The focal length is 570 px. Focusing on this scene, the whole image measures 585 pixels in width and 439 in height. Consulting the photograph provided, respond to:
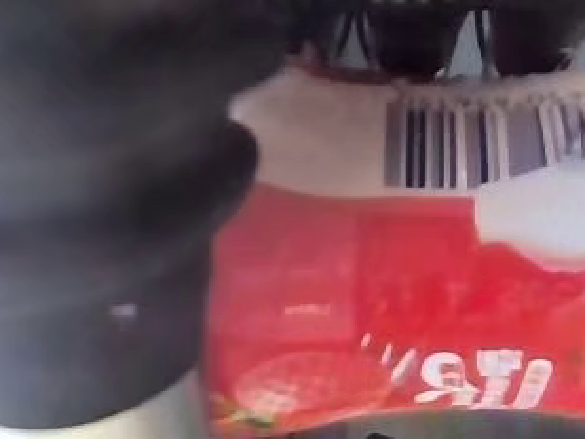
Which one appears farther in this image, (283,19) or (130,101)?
(283,19)

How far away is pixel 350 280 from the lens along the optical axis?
7.7 centimetres

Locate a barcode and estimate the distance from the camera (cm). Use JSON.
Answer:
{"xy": [551, 139], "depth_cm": 7.6}

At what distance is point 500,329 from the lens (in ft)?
0.26

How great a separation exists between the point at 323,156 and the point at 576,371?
4.7 cm

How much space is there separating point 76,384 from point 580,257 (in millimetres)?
61

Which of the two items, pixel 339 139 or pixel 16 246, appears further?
pixel 339 139

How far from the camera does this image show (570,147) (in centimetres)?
7.5

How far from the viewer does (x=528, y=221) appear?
0.237 feet

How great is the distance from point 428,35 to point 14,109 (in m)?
0.07

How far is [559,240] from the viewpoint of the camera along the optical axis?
0.07 meters

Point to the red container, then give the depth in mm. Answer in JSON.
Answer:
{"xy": [483, 289], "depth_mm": 76}

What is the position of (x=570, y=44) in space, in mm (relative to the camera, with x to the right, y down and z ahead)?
(44, -28, 94)

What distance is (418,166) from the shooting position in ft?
0.26

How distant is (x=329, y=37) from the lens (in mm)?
91

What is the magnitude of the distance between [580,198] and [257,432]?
0.06 metres

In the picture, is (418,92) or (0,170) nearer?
(0,170)

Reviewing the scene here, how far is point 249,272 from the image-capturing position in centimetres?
7.3

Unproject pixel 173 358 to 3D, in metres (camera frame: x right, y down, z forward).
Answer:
(-0.013, 0.015, 0.062)
